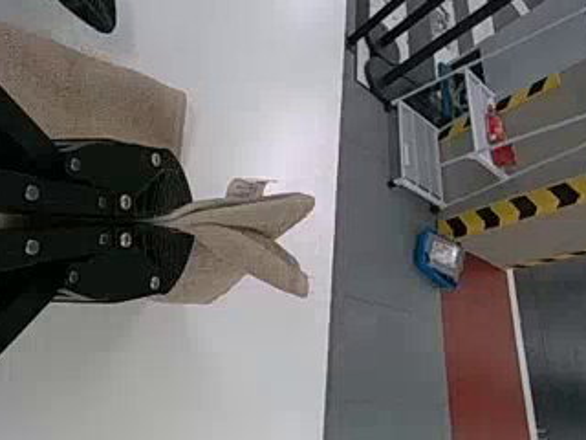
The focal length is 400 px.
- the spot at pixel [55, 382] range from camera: 31cm
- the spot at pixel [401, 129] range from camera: 217cm
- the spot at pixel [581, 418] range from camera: 284cm
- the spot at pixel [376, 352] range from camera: 168cm
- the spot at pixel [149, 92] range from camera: 40cm
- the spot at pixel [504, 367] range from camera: 234cm
